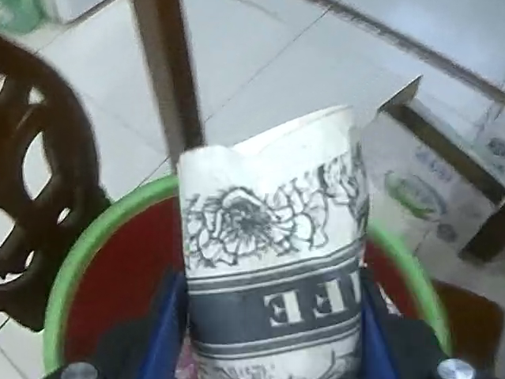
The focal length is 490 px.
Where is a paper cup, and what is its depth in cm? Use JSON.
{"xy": [279, 318], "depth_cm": 9.7}
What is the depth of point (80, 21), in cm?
140.3
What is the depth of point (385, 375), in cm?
8.1
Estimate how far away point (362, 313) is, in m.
0.101
